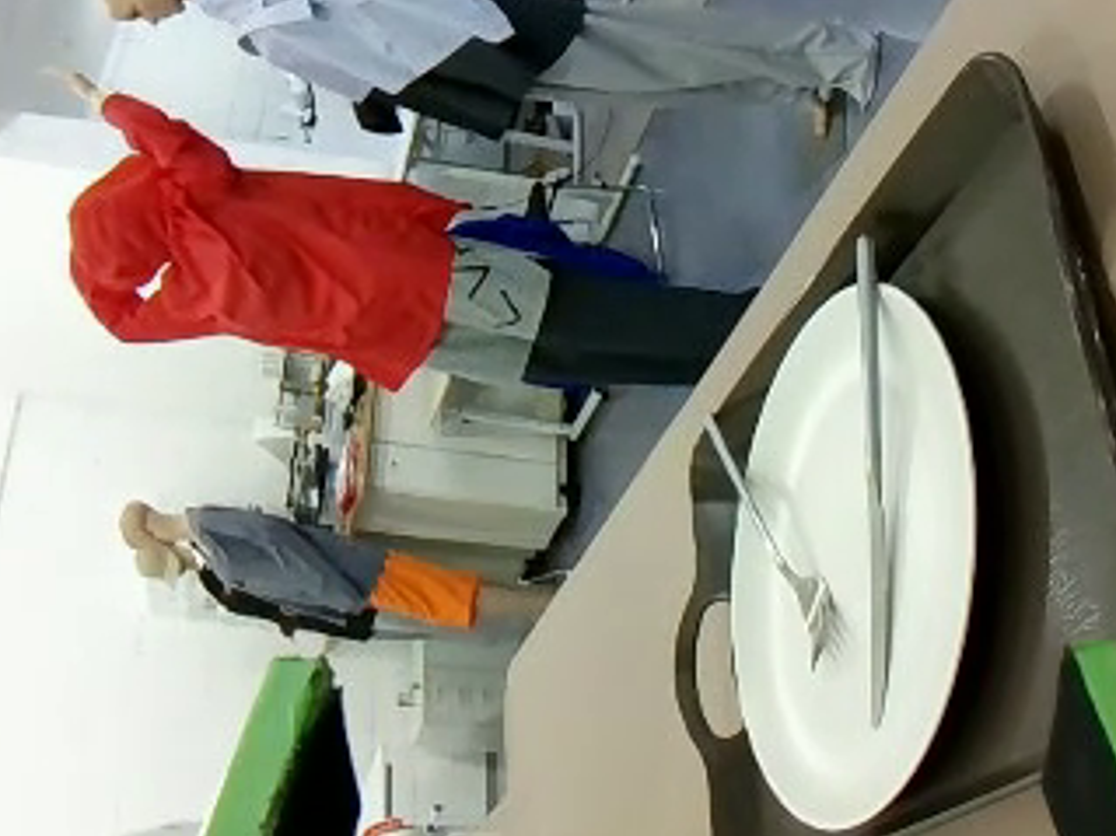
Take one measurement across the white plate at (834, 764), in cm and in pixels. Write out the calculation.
Real span ≈ 25.0 cm
Edge pixels: (853, 295), (853, 823)
Span in the image = 823 - 295 = 528 px
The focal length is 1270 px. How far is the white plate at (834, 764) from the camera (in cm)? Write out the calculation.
Depth = focal length * real span / span in the image = 1270 * 25.0 / 528 = 60.1 cm
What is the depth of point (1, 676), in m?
4.666
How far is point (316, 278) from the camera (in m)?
2.579
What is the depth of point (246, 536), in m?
4.410
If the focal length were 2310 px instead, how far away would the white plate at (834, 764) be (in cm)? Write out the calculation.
Depth = focal length * real span / span in the image = 2310 * 25.0 / 528 = 109.4 cm
